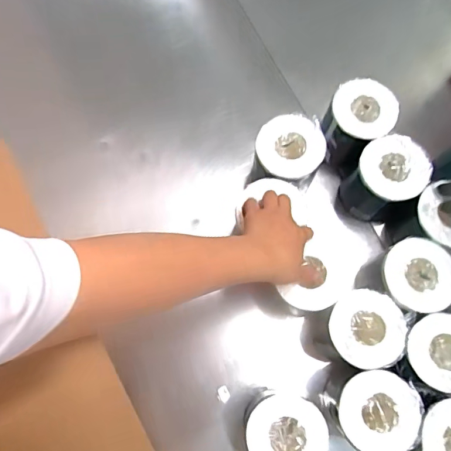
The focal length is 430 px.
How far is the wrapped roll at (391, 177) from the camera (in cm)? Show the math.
Edge pixels: (339, 199), (426, 152)
Real size ~ 14.6 cm
Apparent size = sqrt((426 - 339)**2 + (199 - 152)**2) = 99 px
Distance = focal length * real size / apparent size = 430 * 14.6 / 99 = 63.4 cm
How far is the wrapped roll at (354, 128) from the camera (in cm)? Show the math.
Edge pixels: (326, 160), (395, 96)
Real size ~ 14.5 cm
Apparent size = sqrt((395 - 326)**2 + (160 - 96)**2) = 94 px
Distance = focal length * real size / apparent size = 430 * 14.5 / 94 = 66.3 cm
